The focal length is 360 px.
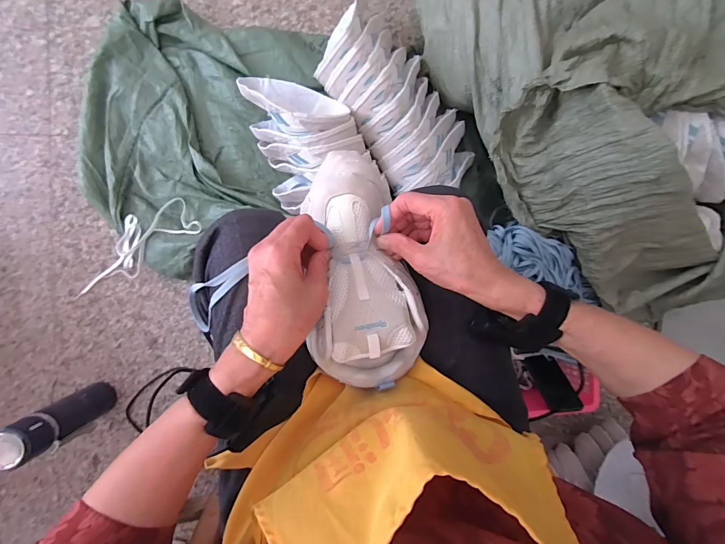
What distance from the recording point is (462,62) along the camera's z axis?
28.36 inches

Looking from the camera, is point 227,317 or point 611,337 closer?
point 611,337

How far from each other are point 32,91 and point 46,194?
0.21 m

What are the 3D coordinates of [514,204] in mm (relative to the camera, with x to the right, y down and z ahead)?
(296, -132, 706)

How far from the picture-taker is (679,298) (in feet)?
2.58

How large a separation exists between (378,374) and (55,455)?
2.487ft

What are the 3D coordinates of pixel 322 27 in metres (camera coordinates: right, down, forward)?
(-0.091, -0.562, 0.834)

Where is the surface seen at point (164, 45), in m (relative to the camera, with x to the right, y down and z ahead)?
(-0.421, -0.481, 0.770)

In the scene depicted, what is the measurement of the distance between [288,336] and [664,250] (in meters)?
0.78

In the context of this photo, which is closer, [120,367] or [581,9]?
[581,9]

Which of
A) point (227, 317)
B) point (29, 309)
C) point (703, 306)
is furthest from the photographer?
point (703, 306)

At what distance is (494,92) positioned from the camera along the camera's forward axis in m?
0.71

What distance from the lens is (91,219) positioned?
0.74m

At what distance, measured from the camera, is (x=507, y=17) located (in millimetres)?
645

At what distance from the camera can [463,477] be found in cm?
20.8

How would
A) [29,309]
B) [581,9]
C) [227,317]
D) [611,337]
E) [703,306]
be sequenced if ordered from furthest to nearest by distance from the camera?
[703,306]
[29,309]
[581,9]
[227,317]
[611,337]

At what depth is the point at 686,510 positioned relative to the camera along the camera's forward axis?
0.840 feet

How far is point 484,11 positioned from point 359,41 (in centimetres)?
23.3

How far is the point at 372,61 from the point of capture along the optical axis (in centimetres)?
68.7

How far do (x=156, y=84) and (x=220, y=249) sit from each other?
1.899 feet

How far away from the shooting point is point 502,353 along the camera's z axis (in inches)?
16.47

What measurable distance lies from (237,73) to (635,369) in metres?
0.86

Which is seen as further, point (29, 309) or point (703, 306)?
point (703, 306)
